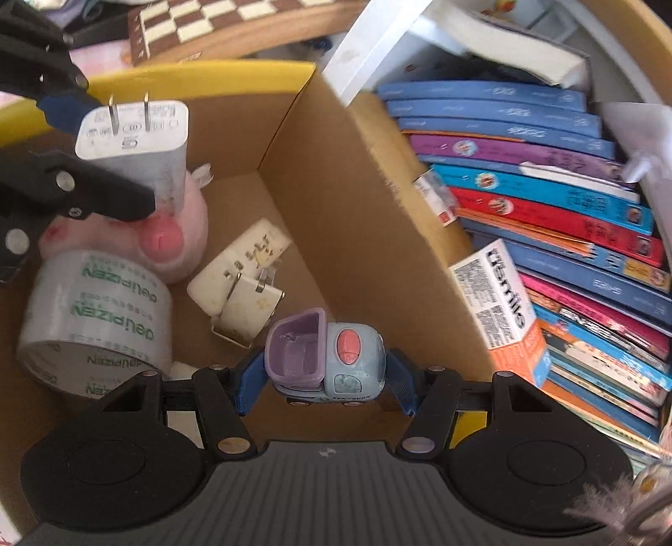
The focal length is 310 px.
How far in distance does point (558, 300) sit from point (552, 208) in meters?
0.087

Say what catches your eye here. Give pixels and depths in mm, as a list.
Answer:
- tape roll (97,315): 98 mm
- charger (135,143): 88 mm
- box (357,219): 187 mm
- pink plush toy (177,235): 140 mm
- white watch strap (244,282): 136 mm

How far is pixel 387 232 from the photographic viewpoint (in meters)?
0.174

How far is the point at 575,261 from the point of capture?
219 mm

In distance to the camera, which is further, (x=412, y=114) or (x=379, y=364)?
(x=412, y=114)

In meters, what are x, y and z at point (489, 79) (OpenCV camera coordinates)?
(0.168, -0.204, 0.238)

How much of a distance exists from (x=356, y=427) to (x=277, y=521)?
0.658 ft

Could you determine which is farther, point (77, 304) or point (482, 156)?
point (482, 156)

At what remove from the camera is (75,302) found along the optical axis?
0.094 m

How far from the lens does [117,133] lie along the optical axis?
85 millimetres

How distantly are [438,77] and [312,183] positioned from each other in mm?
234

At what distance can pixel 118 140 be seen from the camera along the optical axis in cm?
8.5

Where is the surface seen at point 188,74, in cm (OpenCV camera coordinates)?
(-7.1, -10.7, 12.6)

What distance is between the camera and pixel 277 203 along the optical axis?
25.4 cm

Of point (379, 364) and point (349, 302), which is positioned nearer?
point (379, 364)

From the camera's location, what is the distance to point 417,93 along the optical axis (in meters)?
0.291

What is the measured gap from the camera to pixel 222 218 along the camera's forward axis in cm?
23.4

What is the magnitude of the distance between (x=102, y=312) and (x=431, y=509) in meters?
0.123
